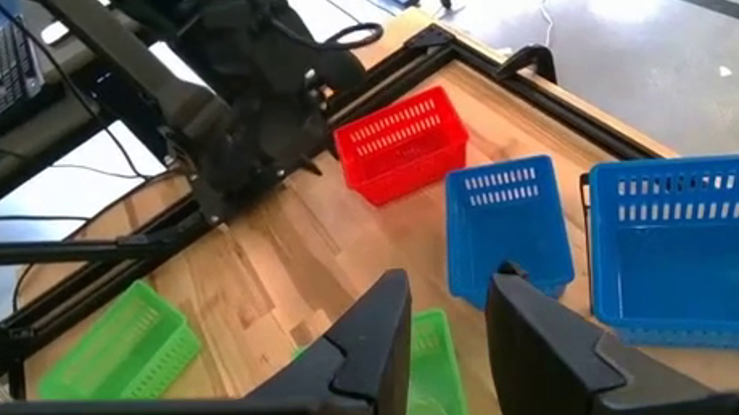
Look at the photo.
Input: Who's closer to the camera, pixel (569, 240) or pixel (184, 277)?
Output: pixel (569, 240)
Input: Looking at this photo, what's the depth of pixel (145, 66)?
Output: 59.9 cm
Input: Tell me how far it is between pixel (12, 98) and pixel (145, 66).
Output: 60.0 cm
Input: How far does the camera sit from pixel (12, 98)?
Output: 102.1 cm
Input: Please tell me whether pixel (554, 410) or pixel (89, 143) is farther from the camera.
Output: pixel (89, 143)
Input: Guess how far pixel (86, 156) is from the lens.
Output: 99.3 cm
Input: Please estimate how far pixel (569, 240) lies from pixel (184, 277).
Output: 48.6 cm
